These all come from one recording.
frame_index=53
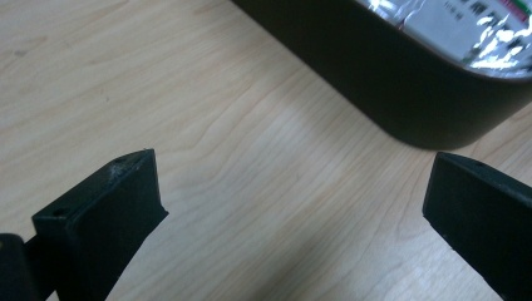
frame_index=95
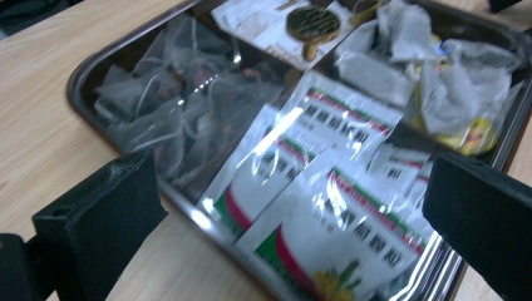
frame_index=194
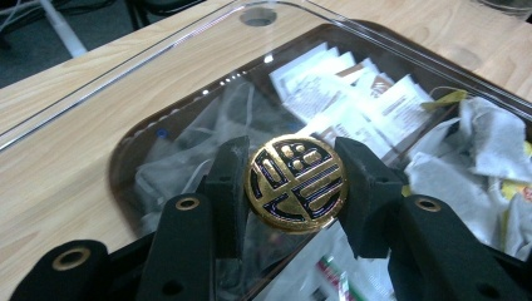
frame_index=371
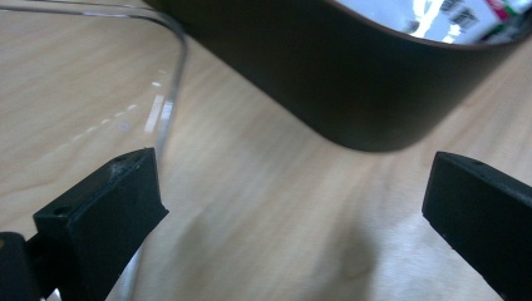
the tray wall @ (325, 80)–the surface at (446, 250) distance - 85 mm
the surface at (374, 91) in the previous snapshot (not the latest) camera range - 237 mm
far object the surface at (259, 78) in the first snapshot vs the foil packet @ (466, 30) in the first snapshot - the surface at (259, 78) in the first snapshot
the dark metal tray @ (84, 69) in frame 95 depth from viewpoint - 187 mm
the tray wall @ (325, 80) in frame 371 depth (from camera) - 108 mm
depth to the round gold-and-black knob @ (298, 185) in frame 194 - 92 mm
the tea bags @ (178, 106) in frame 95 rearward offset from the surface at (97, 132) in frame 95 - 25 mm
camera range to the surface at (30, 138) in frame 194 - 259 mm
